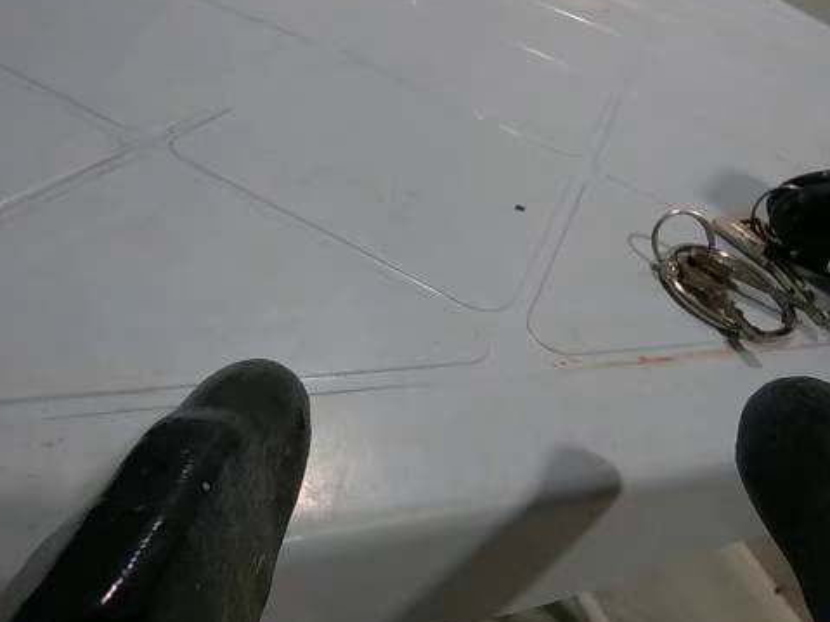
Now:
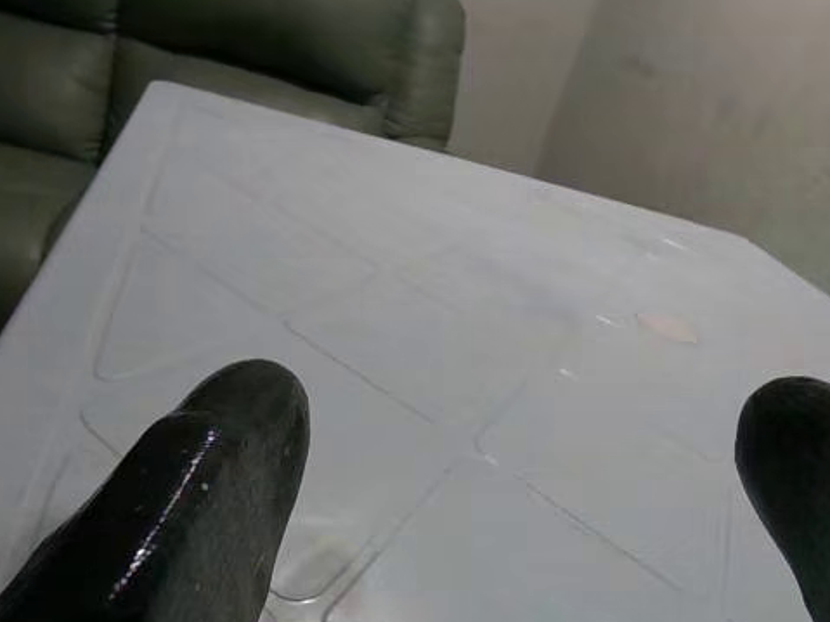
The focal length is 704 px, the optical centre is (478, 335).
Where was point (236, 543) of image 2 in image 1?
on the gripper
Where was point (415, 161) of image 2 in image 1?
out of view
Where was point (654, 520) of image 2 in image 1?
[531, 107]
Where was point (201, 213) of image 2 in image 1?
out of view
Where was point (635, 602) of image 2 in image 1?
[499, 151]
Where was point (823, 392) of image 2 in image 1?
on the gripper
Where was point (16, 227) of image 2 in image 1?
out of view
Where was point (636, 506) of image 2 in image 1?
[513, 98]
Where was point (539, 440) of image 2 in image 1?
[412, 54]
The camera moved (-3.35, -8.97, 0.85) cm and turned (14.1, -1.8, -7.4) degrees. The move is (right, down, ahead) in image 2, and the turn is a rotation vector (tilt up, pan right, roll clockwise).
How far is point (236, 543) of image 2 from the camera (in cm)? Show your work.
Same point in image 1: it moves with the camera, so can't triangulate
Estimated depth ≈ 7.5 cm
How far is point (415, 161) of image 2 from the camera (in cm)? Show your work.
Same point in image 1: out of view, so can't triangulate
Estimated depth ≈ 70.1 cm
